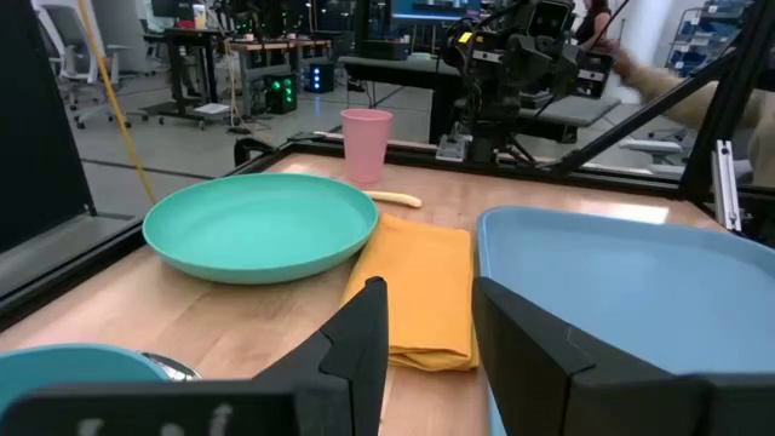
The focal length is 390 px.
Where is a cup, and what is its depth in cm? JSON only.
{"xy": [367, 122], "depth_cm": 58.4}
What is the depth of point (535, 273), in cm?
42.8
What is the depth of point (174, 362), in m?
0.269
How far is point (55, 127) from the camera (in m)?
1.934
